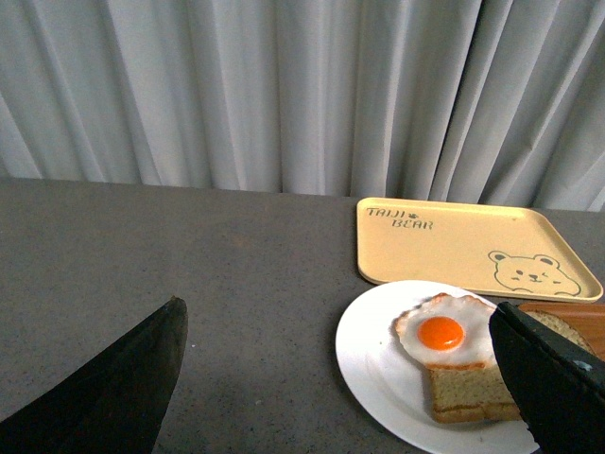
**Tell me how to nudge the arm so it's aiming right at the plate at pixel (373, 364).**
Right 6.3 cm; down 23.2 cm

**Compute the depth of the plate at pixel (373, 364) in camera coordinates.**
37.5 cm

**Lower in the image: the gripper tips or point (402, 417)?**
Point (402, 417)

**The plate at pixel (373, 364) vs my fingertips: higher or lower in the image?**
Lower

